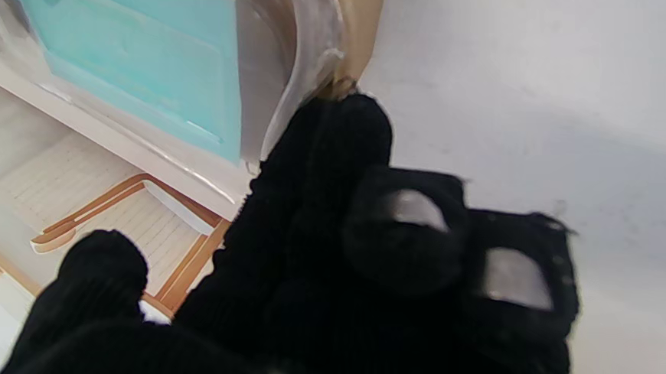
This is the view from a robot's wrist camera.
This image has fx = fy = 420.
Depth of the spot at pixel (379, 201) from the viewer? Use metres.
0.092 metres.

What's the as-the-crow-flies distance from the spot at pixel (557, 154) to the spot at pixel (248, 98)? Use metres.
0.124 metres.

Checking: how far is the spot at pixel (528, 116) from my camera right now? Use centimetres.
17.0 centimetres.

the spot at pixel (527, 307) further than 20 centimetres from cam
Nope.

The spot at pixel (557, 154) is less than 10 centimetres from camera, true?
Nope.

